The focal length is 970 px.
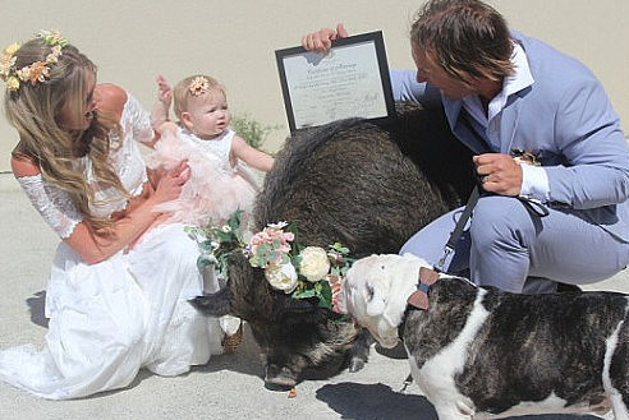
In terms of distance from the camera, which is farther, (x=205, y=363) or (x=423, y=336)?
(x=205, y=363)

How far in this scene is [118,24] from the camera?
27.5ft

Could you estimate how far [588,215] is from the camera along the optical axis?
11.8 ft

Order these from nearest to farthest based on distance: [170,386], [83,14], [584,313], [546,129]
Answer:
1. [584,313]
2. [546,129]
3. [170,386]
4. [83,14]

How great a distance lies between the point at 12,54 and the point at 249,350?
1695 mm

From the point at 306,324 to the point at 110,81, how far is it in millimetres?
5130

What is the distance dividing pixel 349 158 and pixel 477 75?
79 cm

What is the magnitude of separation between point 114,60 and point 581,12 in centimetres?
415

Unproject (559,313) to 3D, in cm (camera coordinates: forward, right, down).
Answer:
(304, 77, 33)

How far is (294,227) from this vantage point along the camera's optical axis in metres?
3.84

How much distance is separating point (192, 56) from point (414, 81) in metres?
4.45

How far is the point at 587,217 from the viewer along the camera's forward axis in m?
3.58

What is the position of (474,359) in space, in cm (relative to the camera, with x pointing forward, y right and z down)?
(307, 51, 47)

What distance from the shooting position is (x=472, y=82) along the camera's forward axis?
358 centimetres

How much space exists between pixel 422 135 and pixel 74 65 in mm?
1522

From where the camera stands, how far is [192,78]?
4.76 m

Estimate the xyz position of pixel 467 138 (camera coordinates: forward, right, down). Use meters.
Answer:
(3.93, 0.62, -0.29)

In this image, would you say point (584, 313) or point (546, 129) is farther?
point (546, 129)

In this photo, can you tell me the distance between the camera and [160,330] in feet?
13.7

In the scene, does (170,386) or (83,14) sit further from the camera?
(83,14)

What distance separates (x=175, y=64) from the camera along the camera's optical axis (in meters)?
8.46

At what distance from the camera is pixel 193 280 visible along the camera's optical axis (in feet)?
13.7

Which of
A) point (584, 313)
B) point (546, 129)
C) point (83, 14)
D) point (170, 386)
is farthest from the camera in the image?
point (83, 14)
